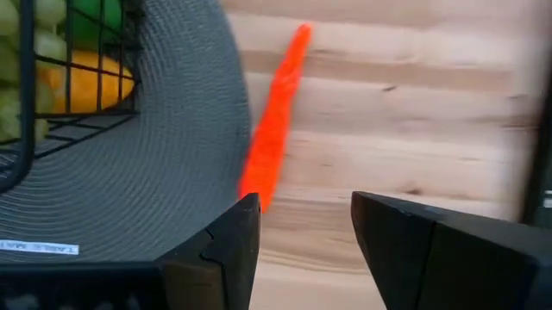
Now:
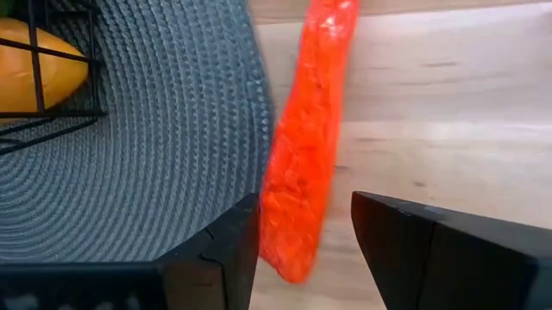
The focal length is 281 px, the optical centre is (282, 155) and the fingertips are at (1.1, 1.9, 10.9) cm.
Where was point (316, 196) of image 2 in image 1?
[273, 169]
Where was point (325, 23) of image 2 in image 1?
[284, 80]
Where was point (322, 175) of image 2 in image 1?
[277, 158]
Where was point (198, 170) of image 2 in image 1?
[201, 152]
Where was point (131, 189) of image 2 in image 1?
[151, 163]
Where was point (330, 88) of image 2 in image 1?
[284, 114]
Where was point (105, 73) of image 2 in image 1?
[140, 87]
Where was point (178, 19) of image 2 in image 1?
[196, 61]
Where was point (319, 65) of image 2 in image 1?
[280, 102]
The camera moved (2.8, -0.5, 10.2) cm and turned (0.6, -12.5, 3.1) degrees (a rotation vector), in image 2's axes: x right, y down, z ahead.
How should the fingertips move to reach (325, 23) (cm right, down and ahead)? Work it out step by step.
Same point in image 1: (284, 80)
Lens distortion: small
Without the rotation = (284, 80) rotated by (-0.6, 12.5, -3.1) degrees = (342, 80)
Shift in y = 80 - 23 = 57 px
Pixels from centre = 80 - 155 = -75 px
Depth = (focal length * move down - pixels from centre * move ahead) / shift = (281 * (-0.5) - (-75) * 10.2) / 57 = (-140.5 - (-765)) / 57 = 624.5 / 57 = 11.0 cm
Right of the camera = (x - centre x) * depth / focal length = (325 - 282) * 11.0 / 281 = 1.7 cm
Down from the camera = (y - centre y) * depth / focal length = (23 - 155) * 11.0 / 281 = -5.2 cm
From the fingertips = (right, down, depth) - fingertips = (1.7, -5.2, 11.0) - (1.1, 1.9, 10.9) = (0.6, -7.1, 0.1) cm
Is that point where the fingertips would close? no
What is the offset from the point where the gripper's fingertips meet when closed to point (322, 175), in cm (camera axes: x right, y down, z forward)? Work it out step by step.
Same point in image 1: (277, 158)
Lens distortion: small, but the parallax is too slight for a reliable depth
Depth by eye ~ 11.0 cm
Right of the camera = (x - centre x) * depth / focal length = (322 - 282) * 11.0 / 281 = 1.6 cm
Down from the camera = (y - centre y) * depth / focal length = (175 - 155) * 11.0 / 281 = 0.8 cm
From the fingertips = (right, down, depth) - fingertips = (1.6, 0.8, 11.0) - (1.1, 1.9, 10.9) = (0.5, -1.1, 0.1) cm
Is that point where the fingertips would close? yes
